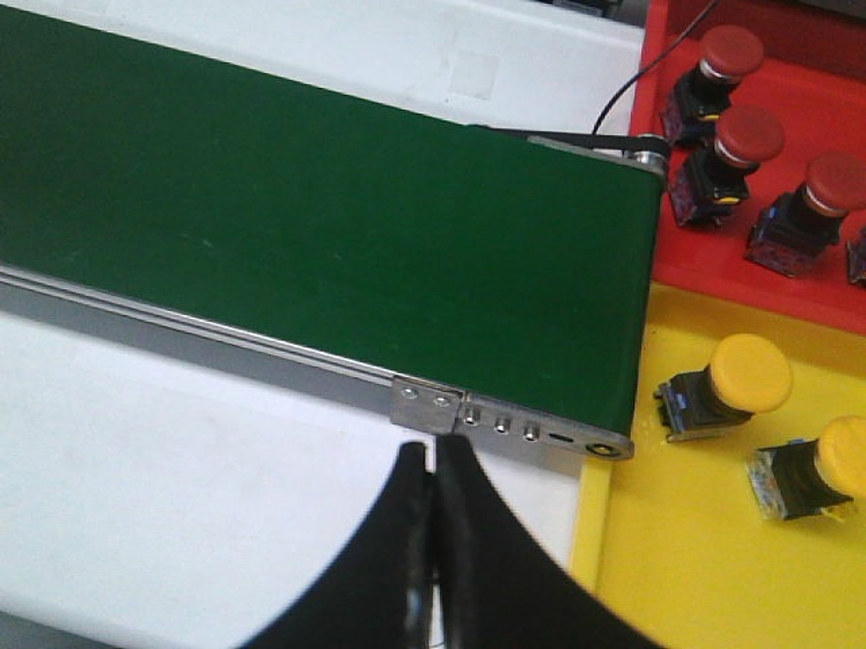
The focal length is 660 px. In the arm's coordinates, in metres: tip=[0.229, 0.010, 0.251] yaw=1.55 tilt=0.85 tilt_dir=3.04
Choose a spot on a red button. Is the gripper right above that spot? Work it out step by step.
Red button: at (732, 50)
Where the gripper would land: (401, 603)
Offset right in the image ≈ 0.191 m
Offset up in the image ≈ 0.292 m
Image right, in the arm's axes = (cos(yaw), sin(yaw)) = (cos(1.55), sin(1.55)) = (0.021, 1.000)
Image up, in the arm's axes = (-sin(yaw), cos(yaw)) = (-1.000, 0.021)
Move = offset right * image right + offset up * image up = 0.191 * (0.021, 1.000) + 0.292 * (-1.000, 0.021) = (-0.288, 0.197) m
New position = tip + move = (0.229, 0.010) + (-0.288, 0.197) = (-0.059, 0.207) m
Distance to move = sqrt((-0.288)^2 + 0.197^2) = 0.349 m
Lined up (within 0.02 m)? 0.349 >= 0.02, so no
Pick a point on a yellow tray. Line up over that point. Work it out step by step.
Yellow tray: at (678, 550)
Where the gripper would land: (401, 603)
Offset right in the image ≈ 0.143 m
Offset up in the image ≈ 0.024 m
Image right, in the arm's axes = (cos(yaw), sin(yaw)) = (cos(1.55), sin(1.55)) = (0.021, 1.000)
Image up, in the arm's axes = (-sin(yaw), cos(yaw)) = (-1.000, 0.021)
Move = offset right * image right + offset up * image up = 0.143 * (0.021, 1.000) + 0.024 * (-1.000, 0.021) = (-0.021, 0.144) m
New position = tip + move = (0.229, 0.010) + (-0.021, 0.144) = (0.208, 0.154) m
Distance to move = sqrt((-0.021)^2 + 0.144^2) = 0.146 m
Lined up before the move (within 0.02 m)? 0.146 >= 0.02, so no
